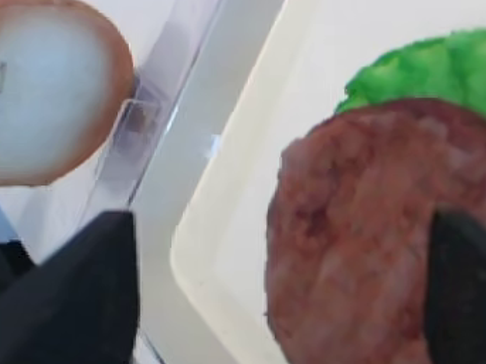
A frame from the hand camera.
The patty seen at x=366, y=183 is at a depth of 7.4 inches.
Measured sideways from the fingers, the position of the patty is 0.9 inches to the right.
